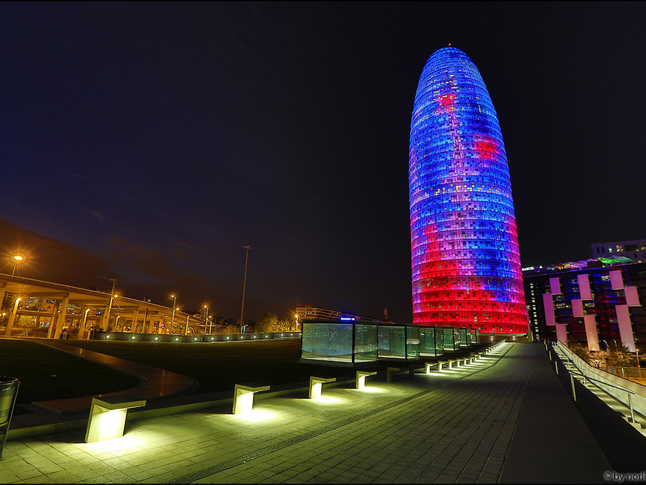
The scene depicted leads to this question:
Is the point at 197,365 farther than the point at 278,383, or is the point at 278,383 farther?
the point at 197,365

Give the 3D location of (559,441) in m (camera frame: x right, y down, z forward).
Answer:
(4.29, 3.65, 6.45)

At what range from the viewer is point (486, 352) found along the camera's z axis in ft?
144

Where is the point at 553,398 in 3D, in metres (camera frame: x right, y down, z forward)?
(7.98, 5.47, 12.32)

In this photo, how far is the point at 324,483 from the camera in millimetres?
5391

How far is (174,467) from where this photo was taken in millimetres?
5634

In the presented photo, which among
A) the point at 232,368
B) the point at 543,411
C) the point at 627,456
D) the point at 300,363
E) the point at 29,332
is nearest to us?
the point at 627,456

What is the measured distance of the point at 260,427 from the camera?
8.33 m

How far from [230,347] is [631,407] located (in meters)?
34.7

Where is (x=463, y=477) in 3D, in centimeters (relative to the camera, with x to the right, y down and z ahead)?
(233, 394, 585)

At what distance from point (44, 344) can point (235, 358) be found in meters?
16.9

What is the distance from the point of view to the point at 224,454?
6.36 meters

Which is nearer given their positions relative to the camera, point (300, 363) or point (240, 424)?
point (240, 424)

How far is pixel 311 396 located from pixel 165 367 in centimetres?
966

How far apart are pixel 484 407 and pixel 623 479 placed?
25.7 feet

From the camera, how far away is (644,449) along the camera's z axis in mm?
7440

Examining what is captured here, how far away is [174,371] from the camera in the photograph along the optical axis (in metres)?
16.2

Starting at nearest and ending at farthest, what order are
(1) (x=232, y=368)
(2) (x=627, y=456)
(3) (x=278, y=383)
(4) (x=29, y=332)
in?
(2) (x=627, y=456), (3) (x=278, y=383), (1) (x=232, y=368), (4) (x=29, y=332)

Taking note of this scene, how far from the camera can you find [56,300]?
7257 cm

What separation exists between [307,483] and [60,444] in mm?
4841

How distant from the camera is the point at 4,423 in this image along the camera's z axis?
5626mm

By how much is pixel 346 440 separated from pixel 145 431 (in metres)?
4.44

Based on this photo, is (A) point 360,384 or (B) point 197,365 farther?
(B) point 197,365
